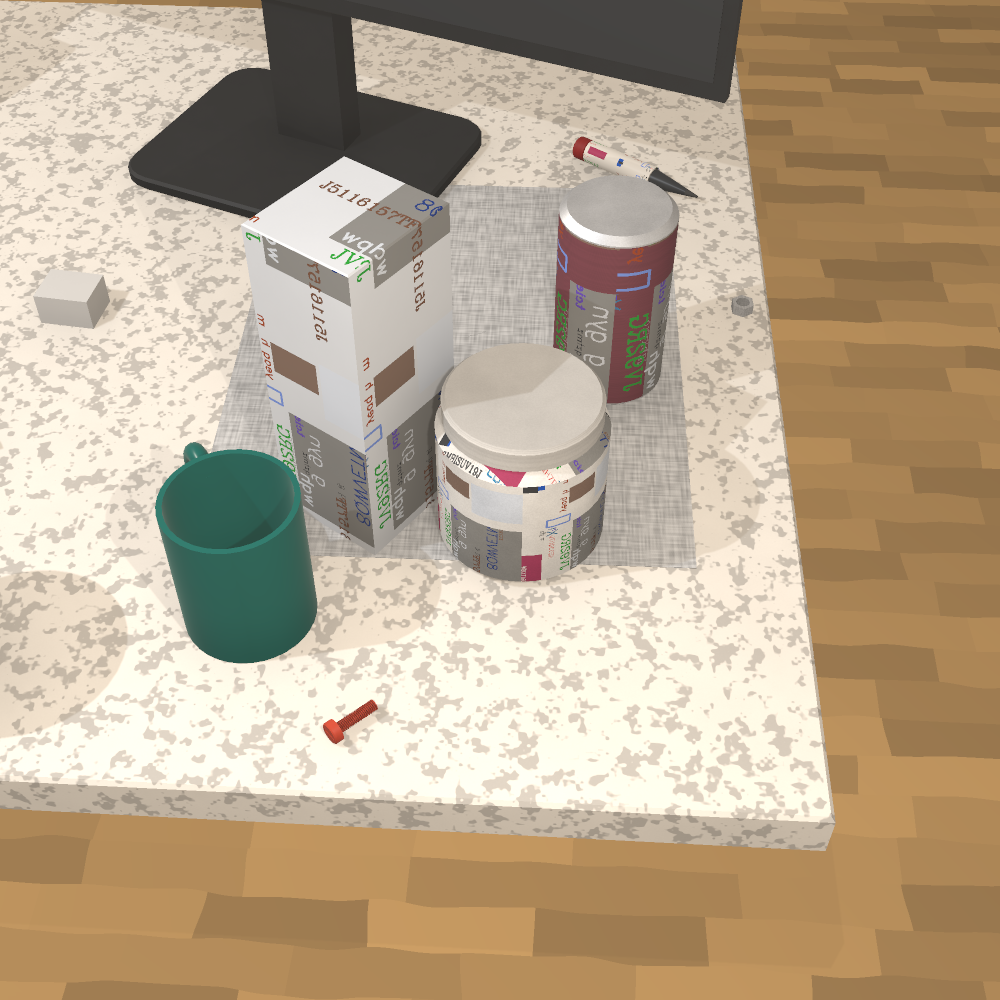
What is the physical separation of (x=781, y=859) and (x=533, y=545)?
0.784 m

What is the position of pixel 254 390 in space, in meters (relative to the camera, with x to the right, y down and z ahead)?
(-0.148, -0.066, 0.812)

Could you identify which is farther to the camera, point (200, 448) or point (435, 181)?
point (435, 181)

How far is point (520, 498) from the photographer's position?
65.6 centimetres

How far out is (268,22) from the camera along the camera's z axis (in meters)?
0.925

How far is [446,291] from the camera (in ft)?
2.161

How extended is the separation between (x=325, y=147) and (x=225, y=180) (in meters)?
0.079

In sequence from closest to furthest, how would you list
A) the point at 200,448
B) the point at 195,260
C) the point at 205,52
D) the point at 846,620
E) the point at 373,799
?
the point at 373,799
the point at 200,448
the point at 195,260
the point at 205,52
the point at 846,620

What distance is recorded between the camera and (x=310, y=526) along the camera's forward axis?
0.736 meters

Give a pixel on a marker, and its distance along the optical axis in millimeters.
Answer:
[625, 165], 957 millimeters

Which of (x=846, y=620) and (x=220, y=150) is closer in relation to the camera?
(x=220, y=150)

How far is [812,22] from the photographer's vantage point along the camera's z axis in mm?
2524

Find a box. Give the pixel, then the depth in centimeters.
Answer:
(355, 343), 61.4 centimeters

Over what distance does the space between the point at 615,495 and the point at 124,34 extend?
25.43 inches

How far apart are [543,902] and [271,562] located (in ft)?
2.571

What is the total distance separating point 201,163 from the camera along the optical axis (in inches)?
37.91

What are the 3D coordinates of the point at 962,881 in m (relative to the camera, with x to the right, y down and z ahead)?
(0.456, 0.376, 1.324)

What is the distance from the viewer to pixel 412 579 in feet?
2.332

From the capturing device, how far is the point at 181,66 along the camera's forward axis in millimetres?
1077
